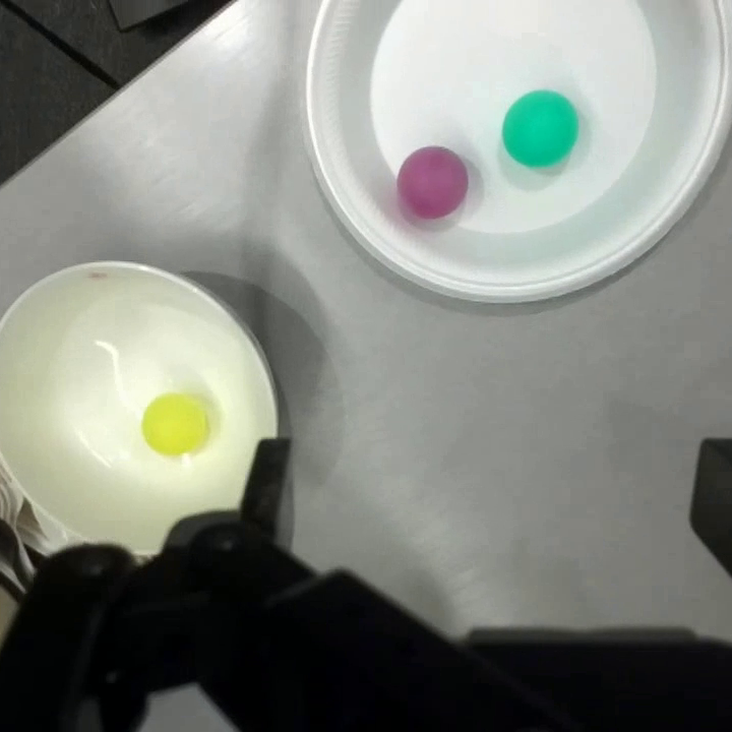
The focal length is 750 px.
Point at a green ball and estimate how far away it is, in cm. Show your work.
Position in the image: (541, 129)
Edge pixels: (506, 112), (573, 145)
Apparent size = √((573 - 506)² + (145 - 112)²) = 75 px
True size ≈ 4.0 cm
Distance = focal length · true size / apparent size = 750 · 4.0 / 75 = 40.0 cm
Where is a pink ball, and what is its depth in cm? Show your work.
Position in the image: (433, 183)
Edge pixels: (433, 146), (433, 220)
Apparent size = 220 - 146 = 74 px
True size ≈ 3.9 cm
Distance = focal length · true size / apparent size = 750 · 3.9 / 74 = 39.5 cm
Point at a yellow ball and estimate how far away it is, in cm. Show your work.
Position in the image: (175, 426)
Edge pixels: (143, 432), (207, 417)
Apparent size = √((207 - 143)² + (432 - 417)²) = 66 px
True size ≈ 4.1 cm
Distance = focal length · true size / apparent size = 750 · 4.1 / 66 = 46.6 cm
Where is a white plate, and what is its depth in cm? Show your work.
Position in the image: (505, 280)
Edge pixels: (312, 151), (720, 151)
Apparent size = 720 - 312 = 408 px
True size ≈ 21.5 cm
Distance = focal length · true size / apparent size = 750 · 21.5 / 408 = 39.5 cm
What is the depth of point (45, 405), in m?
0.467
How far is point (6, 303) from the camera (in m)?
0.503
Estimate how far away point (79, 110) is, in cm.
124.5
